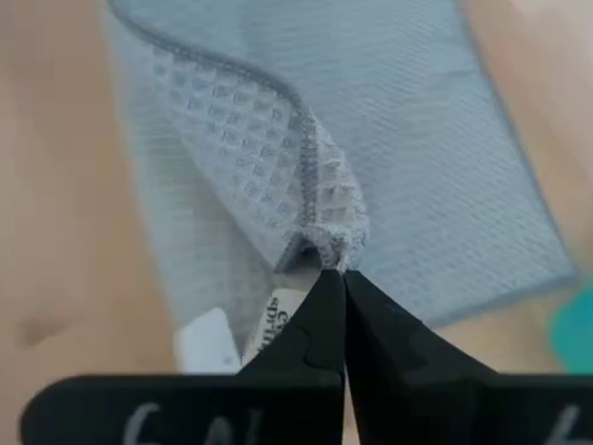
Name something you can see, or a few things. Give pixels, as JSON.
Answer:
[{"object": "white tag", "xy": [206, 340]}]

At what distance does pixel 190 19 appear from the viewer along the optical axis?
10.45 inches

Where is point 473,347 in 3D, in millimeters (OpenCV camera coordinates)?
(103, 72, 226)

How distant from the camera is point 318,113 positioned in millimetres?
260

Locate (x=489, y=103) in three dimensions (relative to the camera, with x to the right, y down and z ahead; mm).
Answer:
(136, -84, 274)

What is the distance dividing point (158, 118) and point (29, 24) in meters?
0.110

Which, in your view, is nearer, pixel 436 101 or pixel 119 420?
pixel 119 420

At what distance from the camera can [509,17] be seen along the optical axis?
299 millimetres

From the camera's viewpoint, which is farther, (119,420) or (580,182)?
(580,182)

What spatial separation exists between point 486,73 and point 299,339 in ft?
0.938

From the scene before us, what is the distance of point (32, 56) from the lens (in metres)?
0.252

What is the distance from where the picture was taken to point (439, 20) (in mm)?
292

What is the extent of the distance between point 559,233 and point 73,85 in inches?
12.60

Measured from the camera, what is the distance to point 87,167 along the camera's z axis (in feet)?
0.767

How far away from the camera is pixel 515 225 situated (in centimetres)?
24.9

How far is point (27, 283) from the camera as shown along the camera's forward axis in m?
0.212

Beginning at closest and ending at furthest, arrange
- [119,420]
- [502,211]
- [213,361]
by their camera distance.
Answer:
[119,420] < [213,361] < [502,211]

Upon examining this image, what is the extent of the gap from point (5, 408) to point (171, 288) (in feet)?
0.306
